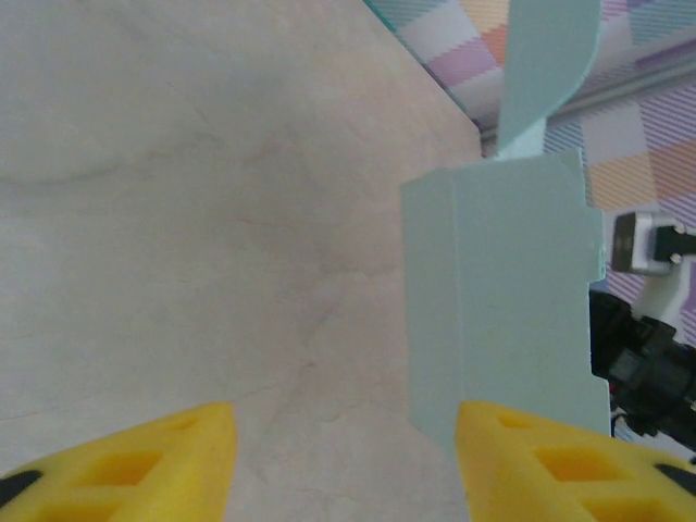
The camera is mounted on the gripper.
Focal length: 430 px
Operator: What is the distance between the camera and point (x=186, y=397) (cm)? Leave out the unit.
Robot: 25.1
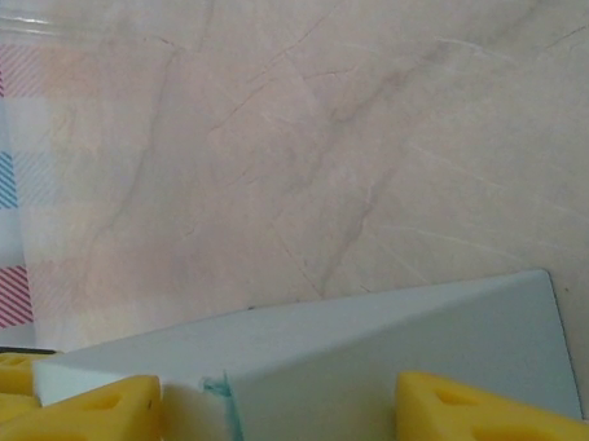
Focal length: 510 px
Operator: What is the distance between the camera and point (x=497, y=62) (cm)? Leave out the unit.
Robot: 14.4
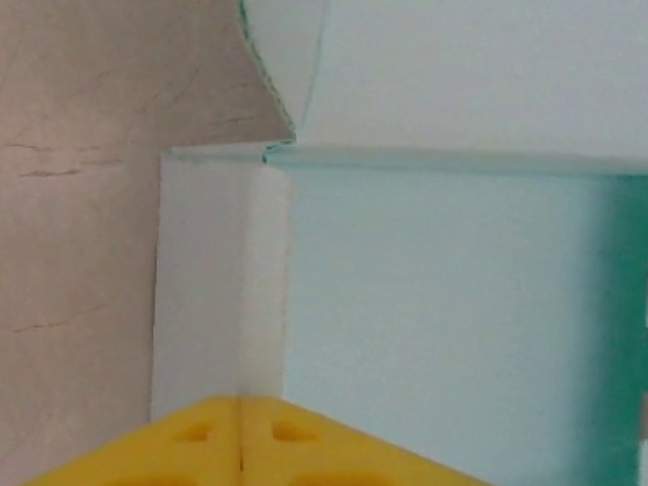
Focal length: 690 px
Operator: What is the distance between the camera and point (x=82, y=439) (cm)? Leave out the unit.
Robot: 12.5
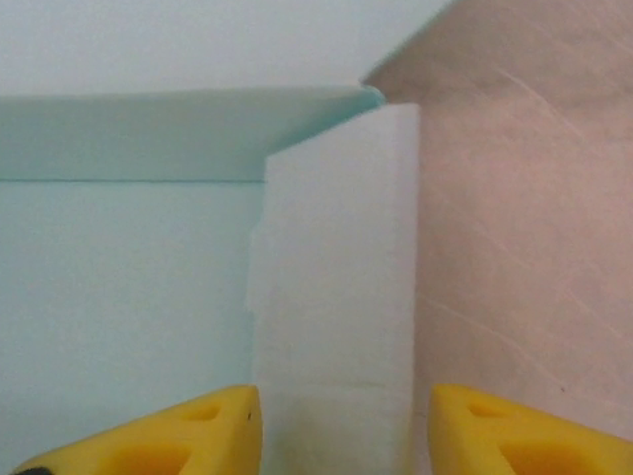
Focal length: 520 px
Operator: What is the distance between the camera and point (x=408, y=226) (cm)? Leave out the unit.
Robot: 8.2
